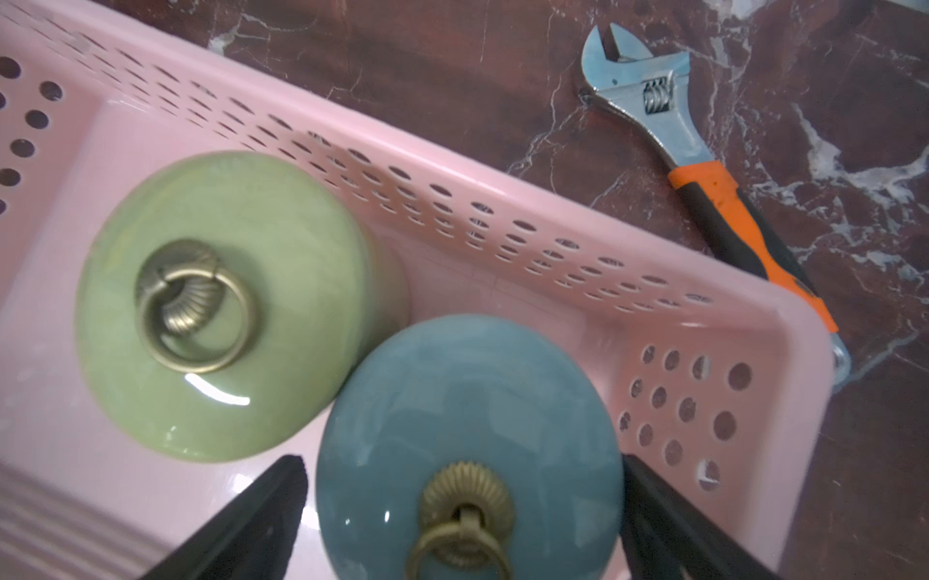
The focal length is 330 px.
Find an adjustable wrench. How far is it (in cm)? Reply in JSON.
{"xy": [636, 85], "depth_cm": 16.9}
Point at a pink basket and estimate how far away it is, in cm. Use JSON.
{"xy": [701, 351], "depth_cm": 11.8}
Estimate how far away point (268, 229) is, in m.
0.082
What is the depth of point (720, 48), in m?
0.183
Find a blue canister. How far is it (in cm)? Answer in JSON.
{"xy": [469, 470], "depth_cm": 7.3}
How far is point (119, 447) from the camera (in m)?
0.170
